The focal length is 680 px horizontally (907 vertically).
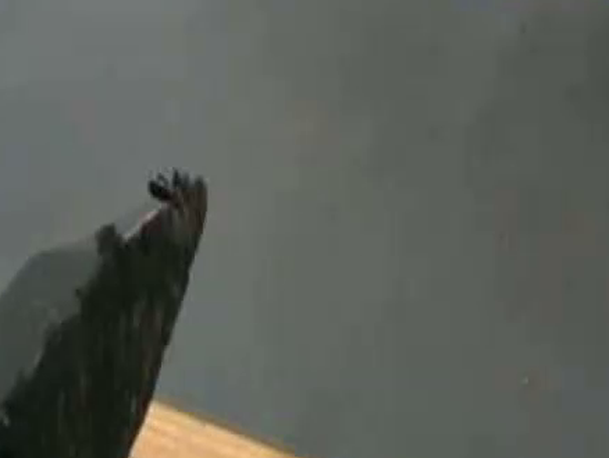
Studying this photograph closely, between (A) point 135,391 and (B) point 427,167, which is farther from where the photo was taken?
(B) point 427,167

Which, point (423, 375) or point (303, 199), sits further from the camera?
point (303, 199)

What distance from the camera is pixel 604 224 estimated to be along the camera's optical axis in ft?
0.886

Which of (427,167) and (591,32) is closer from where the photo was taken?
(427,167)

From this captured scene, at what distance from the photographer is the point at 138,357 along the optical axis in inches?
4.35

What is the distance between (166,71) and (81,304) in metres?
0.350

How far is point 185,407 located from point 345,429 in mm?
54

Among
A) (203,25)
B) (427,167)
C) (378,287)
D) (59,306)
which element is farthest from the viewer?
(203,25)

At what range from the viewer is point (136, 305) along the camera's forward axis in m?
0.111

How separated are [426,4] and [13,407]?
44.1cm

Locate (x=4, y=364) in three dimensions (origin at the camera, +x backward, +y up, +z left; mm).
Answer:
(-88, -12, 35)

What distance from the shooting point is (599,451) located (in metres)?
0.193

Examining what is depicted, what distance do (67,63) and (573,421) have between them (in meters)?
0.366

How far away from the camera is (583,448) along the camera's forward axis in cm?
19.5

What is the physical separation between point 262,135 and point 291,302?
115 mm

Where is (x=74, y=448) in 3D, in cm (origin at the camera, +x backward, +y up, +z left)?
(-9.4, -2.1, 2.9)

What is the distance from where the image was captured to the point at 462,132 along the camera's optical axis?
0.341m

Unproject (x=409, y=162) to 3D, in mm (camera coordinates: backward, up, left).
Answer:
(-325, 24, -52)

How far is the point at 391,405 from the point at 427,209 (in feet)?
0.310

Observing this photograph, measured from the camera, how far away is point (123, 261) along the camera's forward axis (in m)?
0.107

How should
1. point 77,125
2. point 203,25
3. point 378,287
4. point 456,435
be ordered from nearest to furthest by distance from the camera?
point 456,435, point 378,287, point 77,125, point 203,25

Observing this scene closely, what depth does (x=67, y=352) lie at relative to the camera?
9.3cm

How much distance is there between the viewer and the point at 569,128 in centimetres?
33.1
